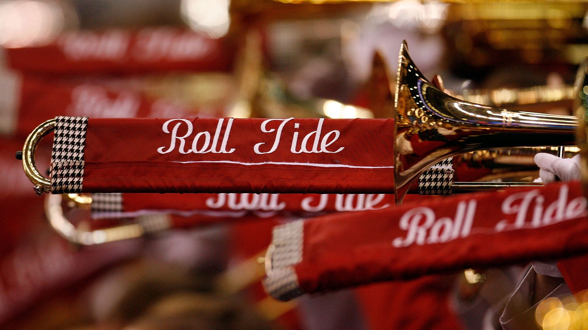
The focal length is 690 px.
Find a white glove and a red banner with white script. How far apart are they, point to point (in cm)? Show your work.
White glove: at (557, 167), depth ≈ 86.0 cm
Red banner with white script: at (223, 157), depth ≈ 88.5 cm
Gap across the image ≈ 42.1 cm
Depth gap = 88.5 - 86.0 = 2.5 cm
Total distance = √(gap across the image² + depth gap²) = √(42.1² + 2.5²) = 42.2 cm
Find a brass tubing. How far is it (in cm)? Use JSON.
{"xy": [30, 157], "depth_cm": 88.6}
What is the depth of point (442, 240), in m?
0.803
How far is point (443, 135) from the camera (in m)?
0.861
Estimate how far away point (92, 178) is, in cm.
88.9
